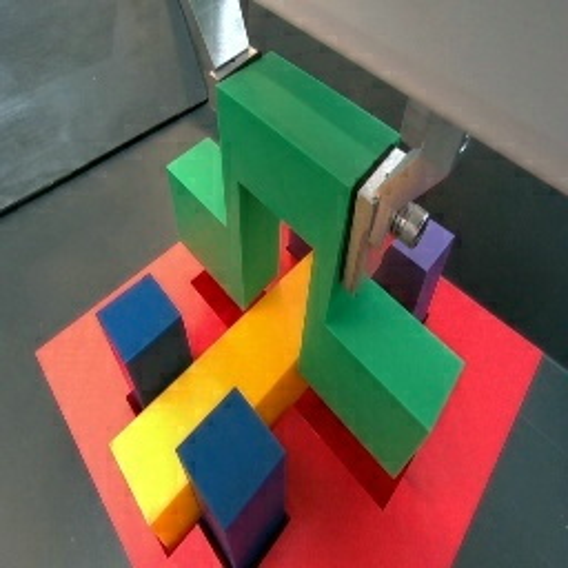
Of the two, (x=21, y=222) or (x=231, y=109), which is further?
(x=21, y=222)

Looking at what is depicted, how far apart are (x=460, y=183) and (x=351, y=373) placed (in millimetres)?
213

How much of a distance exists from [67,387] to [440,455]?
0.215m

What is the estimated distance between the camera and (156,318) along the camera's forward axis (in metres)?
0.163

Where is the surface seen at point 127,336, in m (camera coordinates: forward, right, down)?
(0.158, -0.069, 0.018)

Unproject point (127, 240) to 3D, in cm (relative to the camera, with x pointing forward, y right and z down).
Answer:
(35.0, -15.3, -3.3)

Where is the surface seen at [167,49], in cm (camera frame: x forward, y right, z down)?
(47.0, -15.1, -24.0)

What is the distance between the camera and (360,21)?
0.070 metres

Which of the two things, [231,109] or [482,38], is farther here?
[231,109]

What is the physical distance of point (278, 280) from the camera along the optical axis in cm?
24.9

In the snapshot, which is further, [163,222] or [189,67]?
[189,67]

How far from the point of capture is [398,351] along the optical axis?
13.3 cm

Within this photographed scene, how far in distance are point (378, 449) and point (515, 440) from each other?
16.1cm

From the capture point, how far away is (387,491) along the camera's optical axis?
205 millimetres

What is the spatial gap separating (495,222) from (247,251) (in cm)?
22.1

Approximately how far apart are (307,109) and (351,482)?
0.455 feet

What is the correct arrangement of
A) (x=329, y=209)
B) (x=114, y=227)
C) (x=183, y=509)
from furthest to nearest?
(x=114, y=227) → (x=183, y=509) → (x=329, y=209)

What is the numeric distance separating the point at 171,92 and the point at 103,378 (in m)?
0.355

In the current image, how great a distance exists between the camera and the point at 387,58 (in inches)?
2.75

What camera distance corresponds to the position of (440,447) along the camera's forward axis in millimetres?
187

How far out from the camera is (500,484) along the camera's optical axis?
8.98 inches

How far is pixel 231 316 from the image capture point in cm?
27.7

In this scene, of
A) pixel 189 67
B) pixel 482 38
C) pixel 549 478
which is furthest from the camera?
pixel 189 67
